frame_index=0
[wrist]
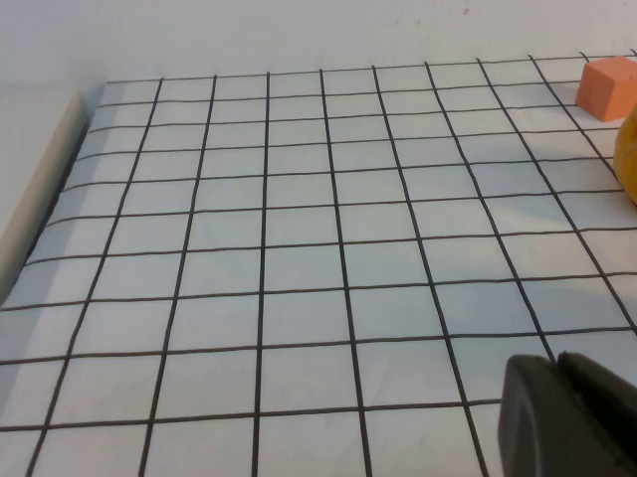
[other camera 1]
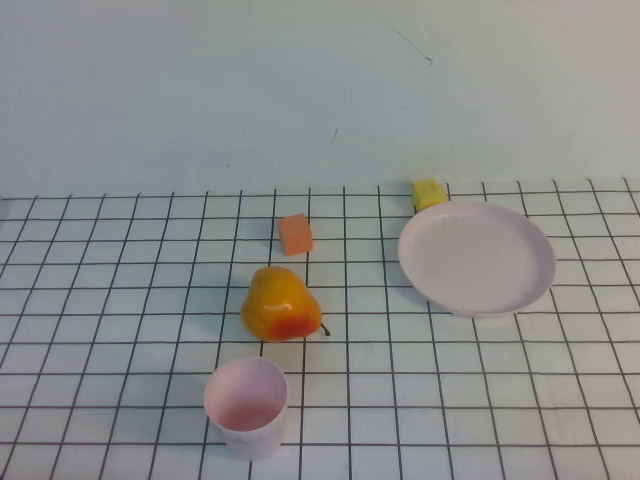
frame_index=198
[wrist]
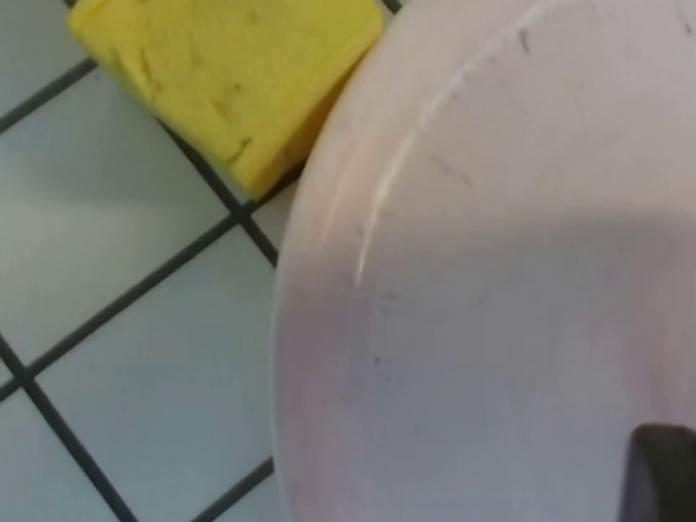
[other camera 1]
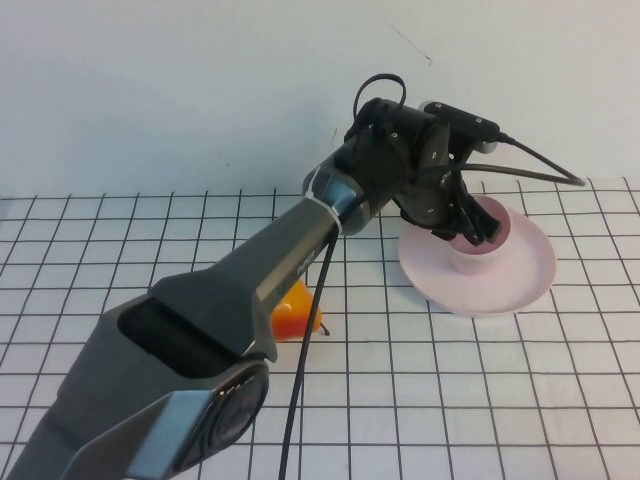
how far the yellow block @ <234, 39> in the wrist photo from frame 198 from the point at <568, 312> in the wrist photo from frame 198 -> around 7.6 centimeters
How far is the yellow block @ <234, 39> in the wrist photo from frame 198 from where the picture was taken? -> around 17.2 centimeters
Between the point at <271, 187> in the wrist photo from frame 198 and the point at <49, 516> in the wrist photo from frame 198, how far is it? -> around 7.2 centimeters
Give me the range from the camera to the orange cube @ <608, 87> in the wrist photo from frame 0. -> around 48.8 centimeters
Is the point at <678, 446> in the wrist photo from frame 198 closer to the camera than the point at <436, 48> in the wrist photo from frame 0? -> yes
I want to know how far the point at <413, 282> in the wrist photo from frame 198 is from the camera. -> around 18.3 centimeters
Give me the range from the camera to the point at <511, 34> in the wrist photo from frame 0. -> around 58.0 centimeters
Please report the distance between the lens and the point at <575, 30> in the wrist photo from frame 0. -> around 58.0 centimeters
